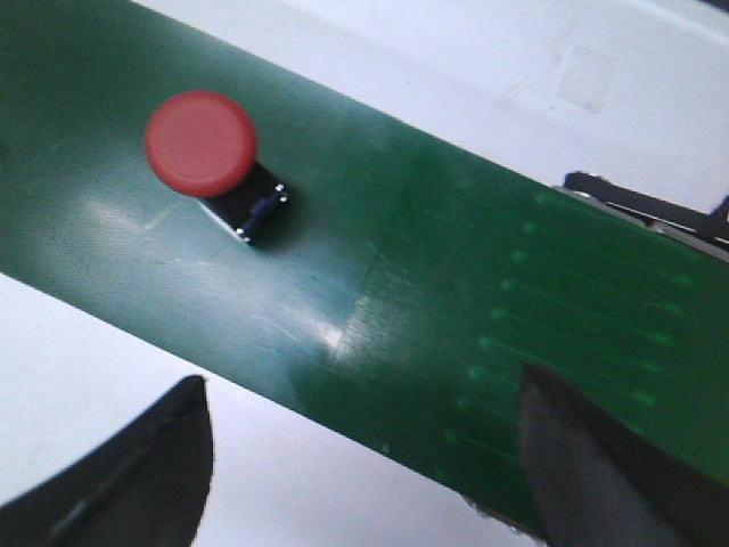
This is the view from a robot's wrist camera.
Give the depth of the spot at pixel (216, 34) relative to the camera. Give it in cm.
Approximately 35.6 centimetres.
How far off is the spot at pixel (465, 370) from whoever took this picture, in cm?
Approximately 25.6 centimetres.
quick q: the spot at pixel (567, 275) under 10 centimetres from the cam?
No.
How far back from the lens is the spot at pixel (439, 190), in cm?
Approximately 27.0 centimetres.
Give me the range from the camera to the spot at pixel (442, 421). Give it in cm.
Approximately 25.2 centimetres.
